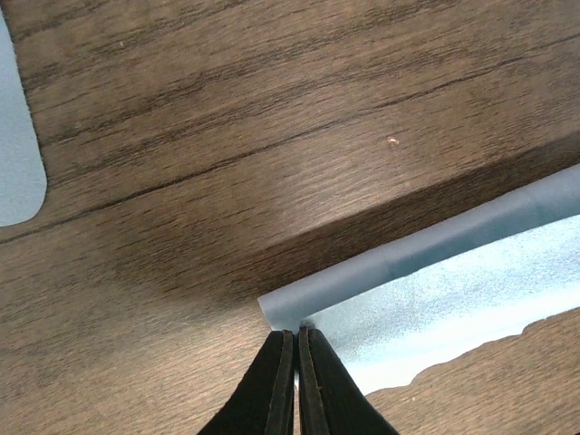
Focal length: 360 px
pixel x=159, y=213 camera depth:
0.10 m
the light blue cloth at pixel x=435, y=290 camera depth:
0.11 m
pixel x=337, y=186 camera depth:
0.11 m
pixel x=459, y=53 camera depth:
0.10 m
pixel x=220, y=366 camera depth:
0.12 m
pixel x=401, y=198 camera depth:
0.11 m
